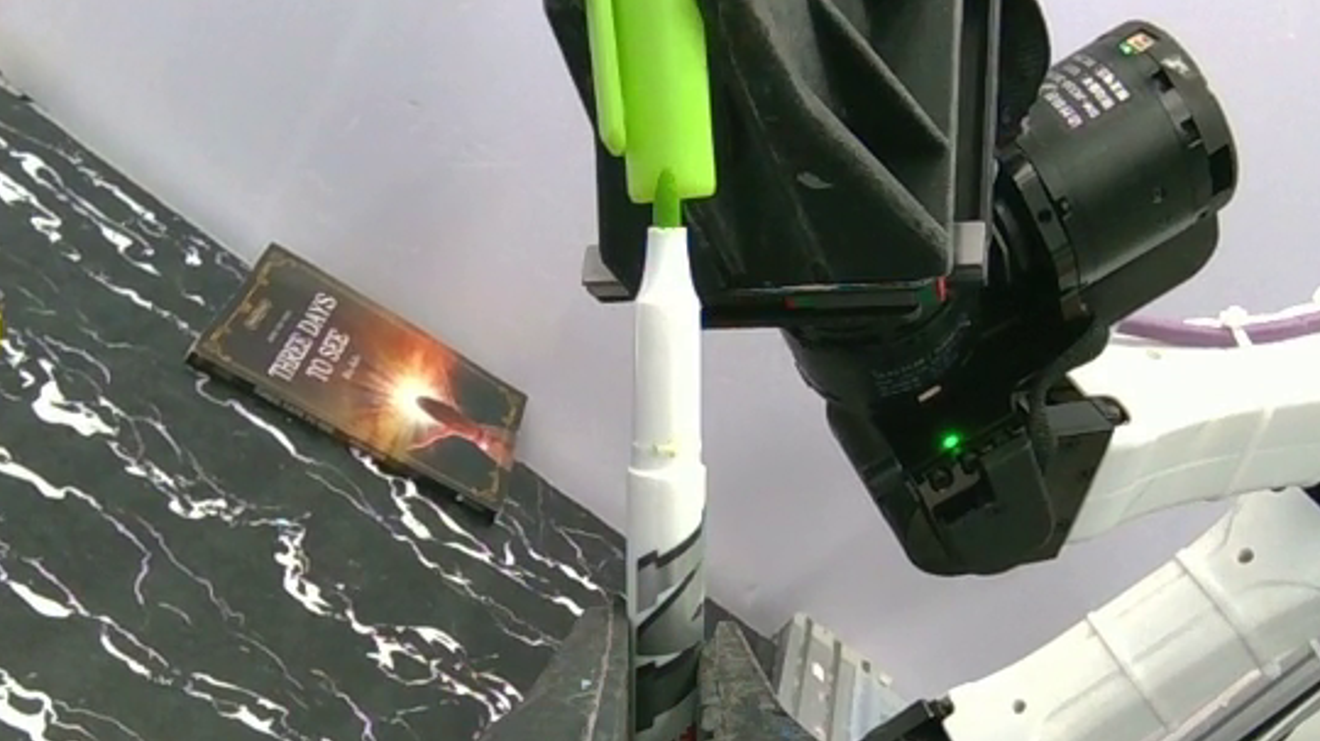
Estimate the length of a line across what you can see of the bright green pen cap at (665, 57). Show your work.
True span ≈ 1.3 cm
Opposite edges: (593, 65), (705, 54)
Span in pixels = √((705 − 593)² + (65 − 54)²) = 113 px
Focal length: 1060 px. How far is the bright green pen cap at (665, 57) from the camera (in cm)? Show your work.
Distance from the camera = focal length × true span ÷ span in pixels = 1060 × 1.3 ÷ 113 = 12.2 cm
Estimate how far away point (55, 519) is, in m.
0.48
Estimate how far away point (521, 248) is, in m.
0.75
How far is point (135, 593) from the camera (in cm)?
47.4
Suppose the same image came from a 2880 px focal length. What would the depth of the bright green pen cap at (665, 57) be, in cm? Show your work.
Distance from the camera = focal length × true span ÷ span in pixels = 2880 × 1.3 ÷ 113 = 33.1 cm
